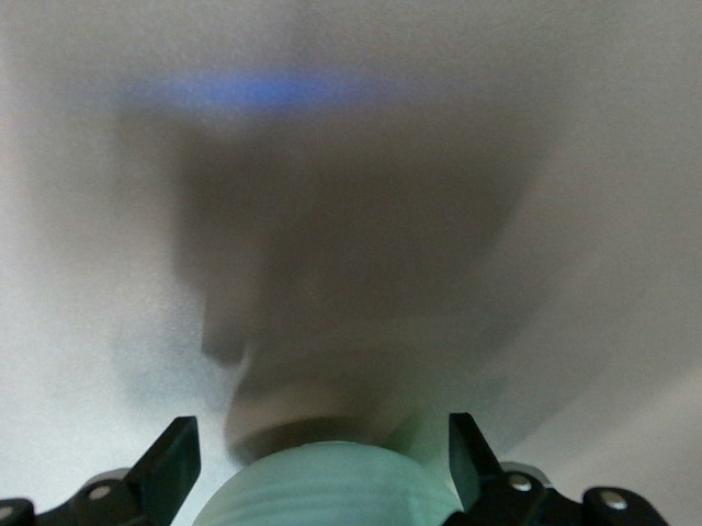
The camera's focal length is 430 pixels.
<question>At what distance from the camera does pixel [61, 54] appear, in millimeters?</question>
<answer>87 millimeters.</answer>
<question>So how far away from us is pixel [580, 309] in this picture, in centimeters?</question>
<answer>14.4 centimeters.</answer>
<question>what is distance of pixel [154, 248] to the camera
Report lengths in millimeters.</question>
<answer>118 millimeters.</answer>
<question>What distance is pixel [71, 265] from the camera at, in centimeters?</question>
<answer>12.1 centimeters.</answer>
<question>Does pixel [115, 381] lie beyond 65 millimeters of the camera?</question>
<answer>Yes.</answer>
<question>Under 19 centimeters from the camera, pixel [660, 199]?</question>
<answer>Yes.</answer>
